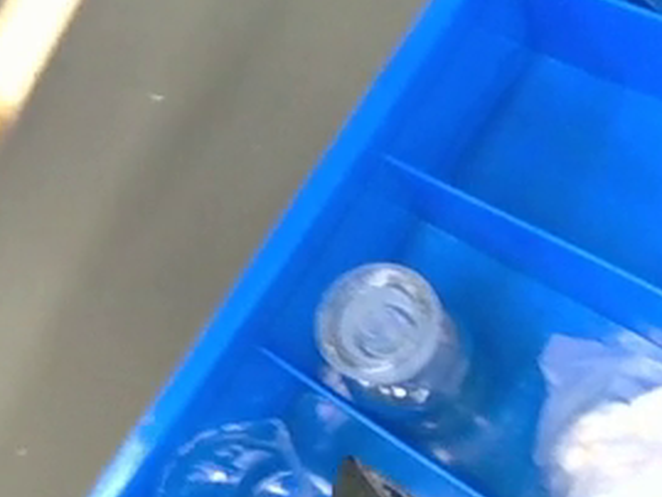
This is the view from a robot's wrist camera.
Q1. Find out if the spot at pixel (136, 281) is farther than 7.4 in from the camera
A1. yes

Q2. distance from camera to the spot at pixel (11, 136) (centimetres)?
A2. approximately 49.9 cm

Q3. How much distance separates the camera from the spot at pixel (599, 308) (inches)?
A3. approximately 14.8 in

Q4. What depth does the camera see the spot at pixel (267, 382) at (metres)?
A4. approximately 0.364 m

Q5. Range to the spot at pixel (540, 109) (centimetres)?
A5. approximately 41.4 cm

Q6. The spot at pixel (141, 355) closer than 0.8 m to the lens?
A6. yes

